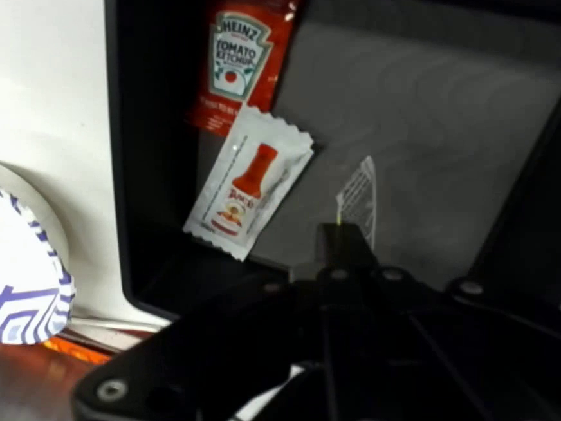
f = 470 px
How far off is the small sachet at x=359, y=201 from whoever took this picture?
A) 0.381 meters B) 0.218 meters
B) 0.218 meters
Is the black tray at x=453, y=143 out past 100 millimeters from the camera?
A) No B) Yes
B) Yes
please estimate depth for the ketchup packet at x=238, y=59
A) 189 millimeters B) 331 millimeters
A) 189 millimeters
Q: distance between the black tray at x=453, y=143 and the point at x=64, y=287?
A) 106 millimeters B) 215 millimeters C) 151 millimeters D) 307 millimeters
B) 215 millimeters
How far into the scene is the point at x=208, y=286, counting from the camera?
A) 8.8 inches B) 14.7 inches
A) 8.8 inches
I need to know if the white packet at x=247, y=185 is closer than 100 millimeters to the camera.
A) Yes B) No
B) No
